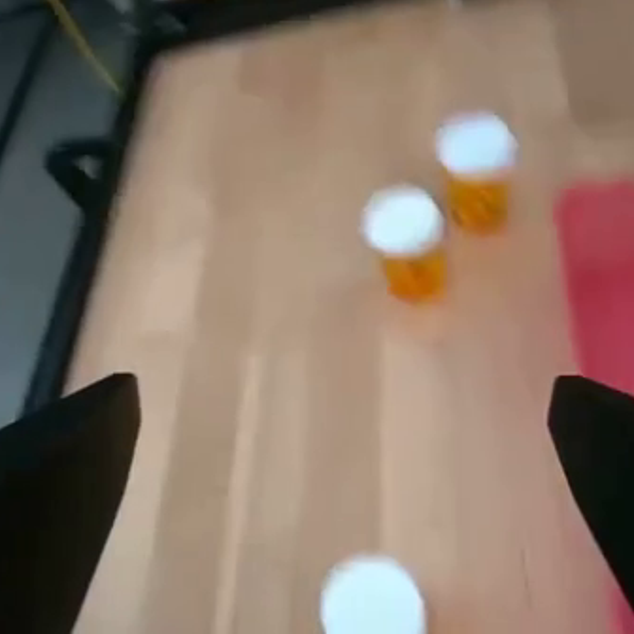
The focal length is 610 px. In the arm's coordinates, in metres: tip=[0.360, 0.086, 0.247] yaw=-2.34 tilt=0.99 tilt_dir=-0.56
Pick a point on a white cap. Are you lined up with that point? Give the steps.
White cap: at (372, 604)
Going straight down, the gripper lands at: (445, 610)
Gap right in the picture ~ -0.027 m
Gap up in the picture ~ -0.005 m
Picture right, in the arm's axes = (cos(yaw), sin(yaw)) = (cos(-2.34), sin(-2.34)) = (-0.696, -0.718)
Picture up, in the arm's axes = (-sin(yaw), cos(yaw)) = (0.718, -0.696)
Move = gap right * picture right + gap up * picture up = -0.027 * (-0.696, -0.718) + (-0.005) * (0.718, -0.696) = (0.015, 0.023) m
Target = tip + move = (0.360, 0.086) + (0.015, 0.023) = (0.375, 0.109) m
Length of the move = sqrt(0.015**2 + 0.023**2) = 0.027 m
Lined up (within 0.02 m)? 0.027 >= 0.02, so no
